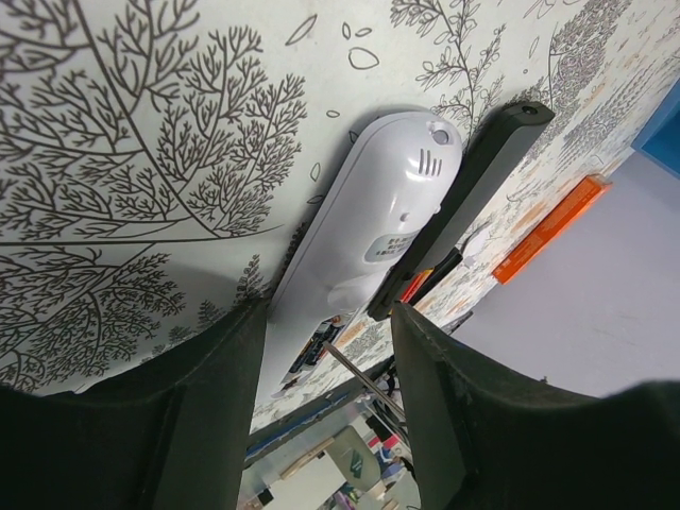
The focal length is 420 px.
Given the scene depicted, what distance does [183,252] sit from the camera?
101mm

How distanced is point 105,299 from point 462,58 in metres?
0.115

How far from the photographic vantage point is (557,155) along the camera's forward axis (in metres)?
0.302

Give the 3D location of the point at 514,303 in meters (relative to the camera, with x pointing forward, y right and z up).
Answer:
(0.832, 0.367, -0.089)

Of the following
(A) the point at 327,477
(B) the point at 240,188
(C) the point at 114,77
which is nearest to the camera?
(C) the point at 114,77

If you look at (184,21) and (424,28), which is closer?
(184,21)

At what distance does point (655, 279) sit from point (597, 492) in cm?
84.8

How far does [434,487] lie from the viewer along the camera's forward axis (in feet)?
0.290

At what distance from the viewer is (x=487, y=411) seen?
5.9 centimetres

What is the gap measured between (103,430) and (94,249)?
4.6cm

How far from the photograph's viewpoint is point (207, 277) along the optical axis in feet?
0.385

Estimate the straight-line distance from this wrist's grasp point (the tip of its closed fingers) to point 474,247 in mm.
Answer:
223

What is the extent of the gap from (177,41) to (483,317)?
0.889 m

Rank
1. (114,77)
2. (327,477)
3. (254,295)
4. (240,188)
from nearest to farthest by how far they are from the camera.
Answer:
(114,77), (240,188), (254,295), (327,477)

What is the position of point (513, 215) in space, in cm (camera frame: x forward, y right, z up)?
(36.8, 16.1, 3.9)

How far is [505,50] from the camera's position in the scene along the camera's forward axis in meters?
0.132

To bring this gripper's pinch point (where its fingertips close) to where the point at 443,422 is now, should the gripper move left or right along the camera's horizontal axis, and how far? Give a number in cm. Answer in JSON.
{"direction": "right", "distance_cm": 2.3}

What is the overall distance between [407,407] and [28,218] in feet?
0.328

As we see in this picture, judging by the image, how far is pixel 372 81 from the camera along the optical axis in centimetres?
10.1

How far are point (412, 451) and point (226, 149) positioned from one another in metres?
0.090

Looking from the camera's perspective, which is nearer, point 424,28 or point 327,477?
point 424,28

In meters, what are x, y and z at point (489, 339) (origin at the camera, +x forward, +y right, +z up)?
(0.867, 0.329, -0.168)

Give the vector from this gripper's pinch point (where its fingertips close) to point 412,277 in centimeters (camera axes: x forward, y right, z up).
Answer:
(8.5, 4.7, 0.7)

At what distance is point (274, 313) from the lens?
0.500ft

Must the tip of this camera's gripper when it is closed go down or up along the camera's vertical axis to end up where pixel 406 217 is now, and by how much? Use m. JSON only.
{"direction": "up", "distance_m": 0.030}

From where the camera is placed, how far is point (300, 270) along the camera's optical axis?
0.136 meters

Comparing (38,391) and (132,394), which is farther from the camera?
(38,391)
